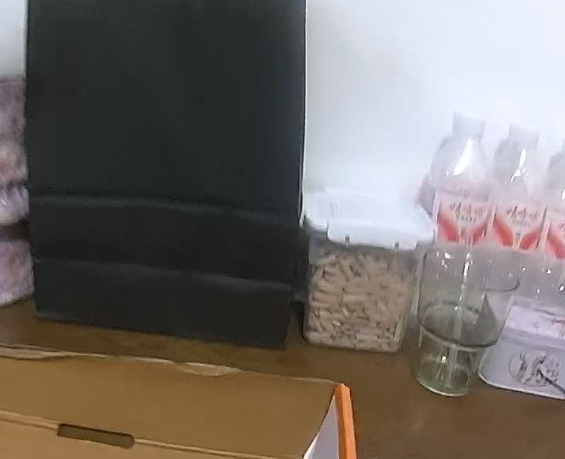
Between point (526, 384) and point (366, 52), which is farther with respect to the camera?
point (366, 52)

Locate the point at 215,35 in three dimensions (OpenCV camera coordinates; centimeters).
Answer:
(-4.7, -16.1, 41.5)

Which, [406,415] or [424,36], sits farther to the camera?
[424,36]

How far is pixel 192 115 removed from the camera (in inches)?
17.21

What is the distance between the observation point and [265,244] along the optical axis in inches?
18.14

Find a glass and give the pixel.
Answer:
(451,329)

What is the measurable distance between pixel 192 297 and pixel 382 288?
0.173m

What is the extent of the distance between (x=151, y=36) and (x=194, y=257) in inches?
7.87

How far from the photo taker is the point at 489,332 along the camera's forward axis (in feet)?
1.463

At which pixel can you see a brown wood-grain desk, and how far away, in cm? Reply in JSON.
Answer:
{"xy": [491, 443], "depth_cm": 38.2}

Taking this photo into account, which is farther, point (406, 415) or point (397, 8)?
point (397, 8)

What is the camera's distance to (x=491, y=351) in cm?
45.4

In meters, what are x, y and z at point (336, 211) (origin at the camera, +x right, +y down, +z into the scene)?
(0.049, -0.017, 0.482)

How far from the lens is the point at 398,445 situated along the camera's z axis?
0.372 m

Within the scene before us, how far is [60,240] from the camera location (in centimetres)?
47.8

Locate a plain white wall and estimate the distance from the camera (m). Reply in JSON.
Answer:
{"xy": [455, 15], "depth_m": 0.495}

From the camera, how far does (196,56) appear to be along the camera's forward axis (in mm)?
423

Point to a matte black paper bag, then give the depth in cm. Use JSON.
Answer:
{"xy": [166, 158], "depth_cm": 45.1}

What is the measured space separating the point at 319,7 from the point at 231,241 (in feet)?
0.842

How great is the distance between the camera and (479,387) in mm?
461

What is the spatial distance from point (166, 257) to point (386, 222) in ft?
0.656
